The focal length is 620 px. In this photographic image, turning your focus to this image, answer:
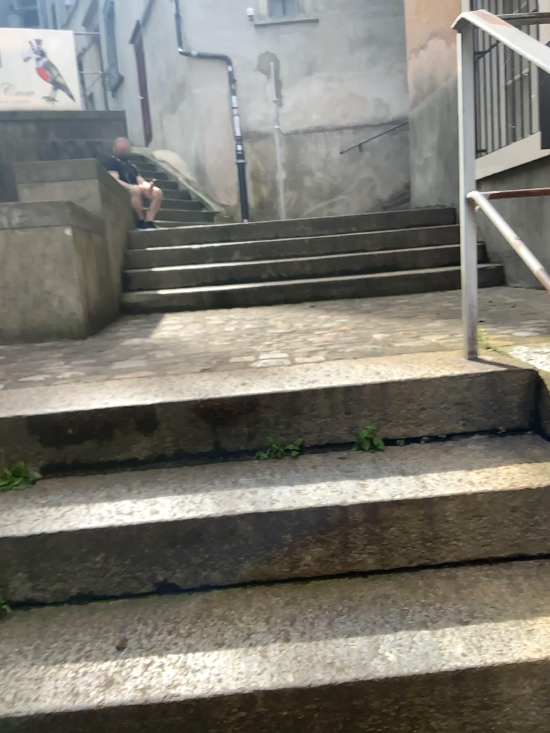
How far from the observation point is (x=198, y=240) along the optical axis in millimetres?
4867

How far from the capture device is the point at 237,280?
14.9 ft

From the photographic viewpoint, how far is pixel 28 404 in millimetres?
1594

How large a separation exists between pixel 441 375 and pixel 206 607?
0.80m

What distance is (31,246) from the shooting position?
9.61 ft

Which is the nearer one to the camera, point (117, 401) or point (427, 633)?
point (427, 633)

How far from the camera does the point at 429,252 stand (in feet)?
15.1

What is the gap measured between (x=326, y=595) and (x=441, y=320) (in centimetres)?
155

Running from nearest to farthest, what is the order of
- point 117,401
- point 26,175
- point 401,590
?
point 401,590 < point 117,401 < point 26,175

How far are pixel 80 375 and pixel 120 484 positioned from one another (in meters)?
0.61

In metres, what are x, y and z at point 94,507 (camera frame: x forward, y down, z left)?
(1.31, 0.32, 0.38)

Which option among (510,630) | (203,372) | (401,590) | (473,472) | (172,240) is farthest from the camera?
(172,240)

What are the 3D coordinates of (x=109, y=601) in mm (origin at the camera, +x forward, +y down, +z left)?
(1279, 505, 343)

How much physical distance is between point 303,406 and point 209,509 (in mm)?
409

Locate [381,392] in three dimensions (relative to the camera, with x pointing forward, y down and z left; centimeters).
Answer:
(158, 9, -28)

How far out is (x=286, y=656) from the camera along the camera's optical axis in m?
1.08

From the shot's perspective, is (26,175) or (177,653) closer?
(177,653)

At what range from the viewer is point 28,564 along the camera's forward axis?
50.5 inches

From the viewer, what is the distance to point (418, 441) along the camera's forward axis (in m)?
1.60

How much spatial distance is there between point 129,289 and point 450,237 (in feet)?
8.06

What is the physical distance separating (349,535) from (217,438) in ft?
1.46

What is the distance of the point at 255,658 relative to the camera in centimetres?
108
